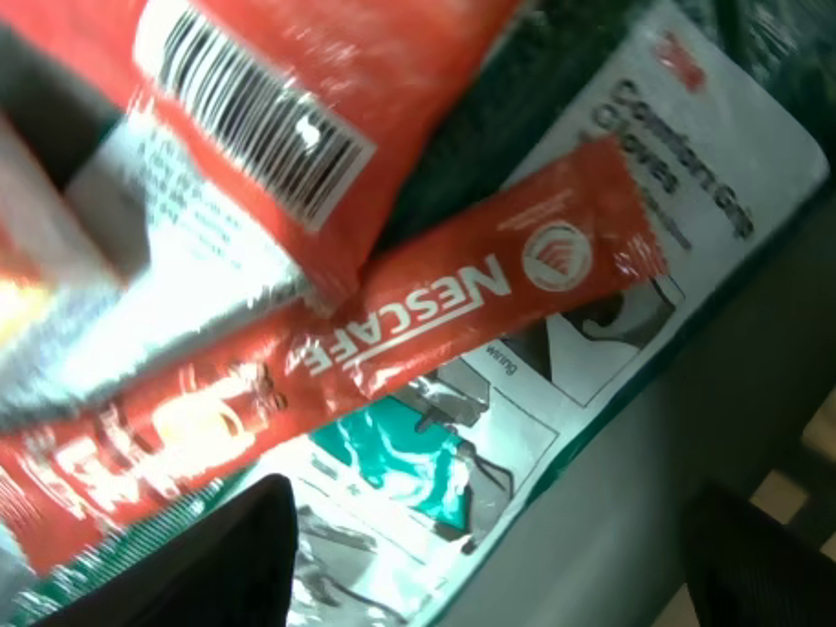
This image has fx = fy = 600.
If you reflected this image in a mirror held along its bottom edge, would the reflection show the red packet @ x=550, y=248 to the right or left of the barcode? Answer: right
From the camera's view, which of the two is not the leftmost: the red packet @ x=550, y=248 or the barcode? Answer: the red packet
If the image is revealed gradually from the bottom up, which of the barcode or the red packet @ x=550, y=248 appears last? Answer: the barcode
